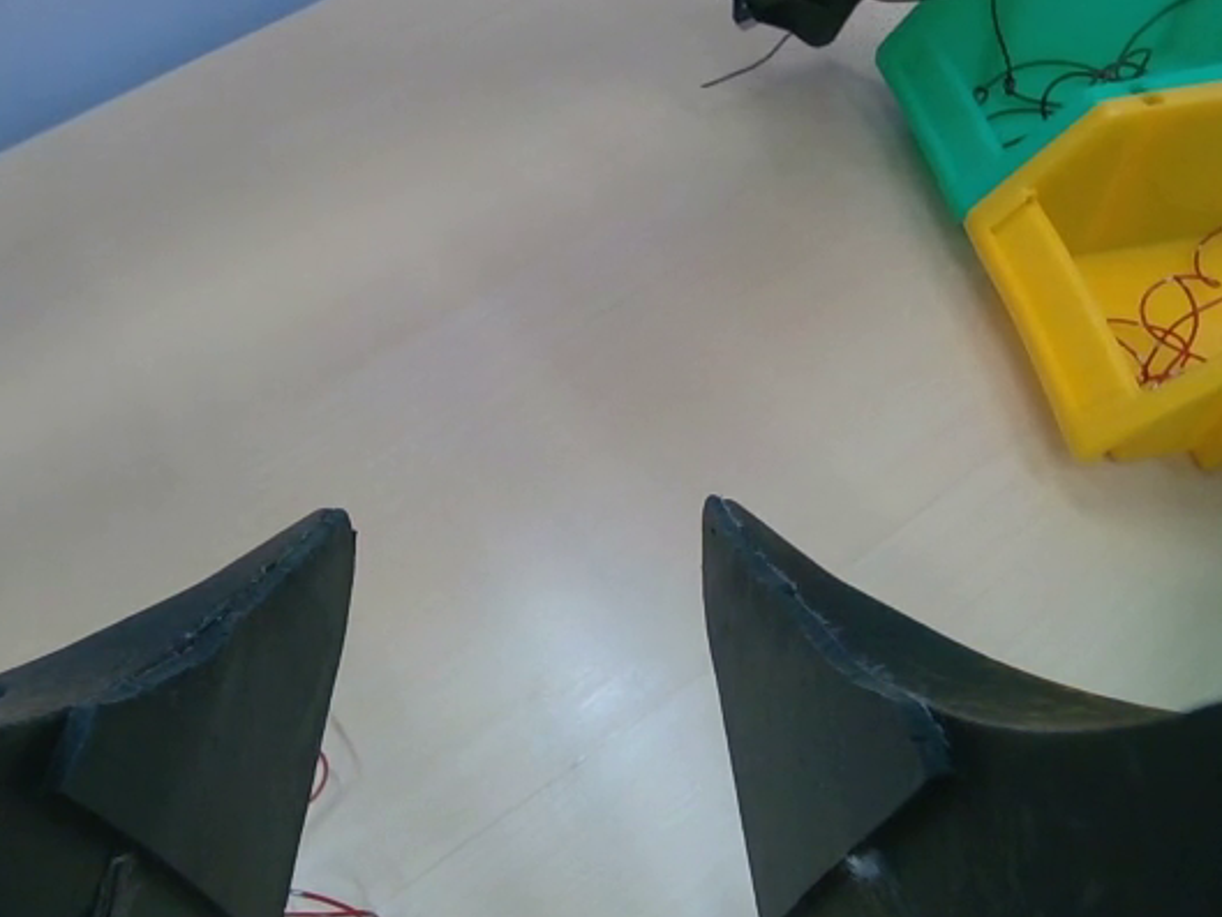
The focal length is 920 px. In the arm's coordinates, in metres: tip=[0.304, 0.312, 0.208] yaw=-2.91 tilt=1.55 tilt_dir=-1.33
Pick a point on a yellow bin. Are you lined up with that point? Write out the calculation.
Yellow bin: at (1135, 245)
Going straight down, the gripper lands at: (613, 825)
Error right in the picture ≈ 0.234 m
Error up in the picture ≈ 0.217 m
Picture right, in the arm's axes = (cos(yaw), sin(yaw)) = (cos(-2.91), sin(-2.91)) = (-0.973, -0.230)
Picture up, in the arm's axes = (-sin(yaw), cos(yaw)) = (0.230, -0.973)
Move = error right × picture right + error up × picture up = 0.234 × (-0.973, -0.230) + 0.217 × (0.230, -0.973) = (-0.178, -0.265) m
Target = tip + move = (0.304, 0.312) + (-0.178, -0.265) = (0.126, 0.047) m
Distance to move = √((-0.178)² + (-0.265)²) = 0.319 m
Lined up (within 0.02 m)? 0.319 ≥ 0.02, so no
